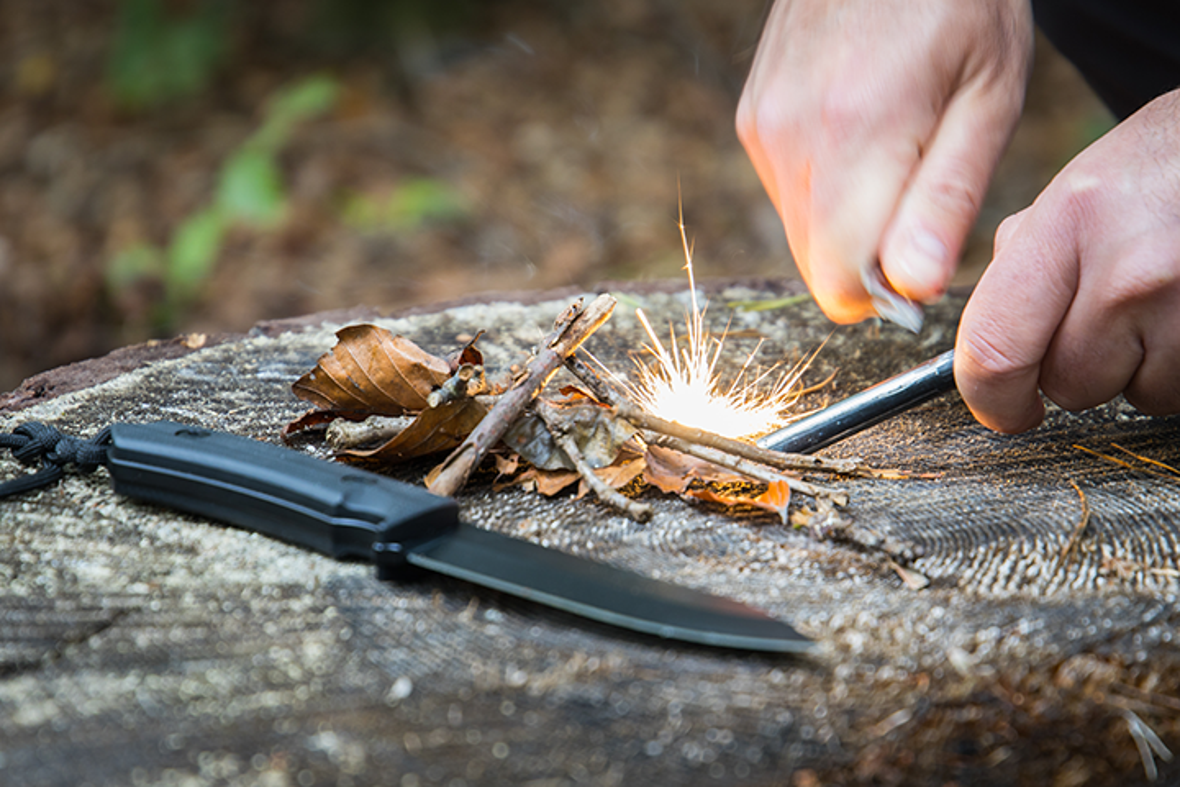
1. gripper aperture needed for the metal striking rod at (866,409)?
approximately 1.1 cm
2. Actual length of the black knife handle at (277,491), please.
approximately 9.7 cm
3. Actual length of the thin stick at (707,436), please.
approximately 10.1 cm
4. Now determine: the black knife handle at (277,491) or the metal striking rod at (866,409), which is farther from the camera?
the metal striking rod
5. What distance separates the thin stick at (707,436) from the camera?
approximately 36.1 cm
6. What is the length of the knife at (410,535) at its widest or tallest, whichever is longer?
approximately 19.1 cm
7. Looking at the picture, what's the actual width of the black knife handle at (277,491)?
approximately 2.4 cm
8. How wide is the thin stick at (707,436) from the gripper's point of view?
approximately 0.4 cm
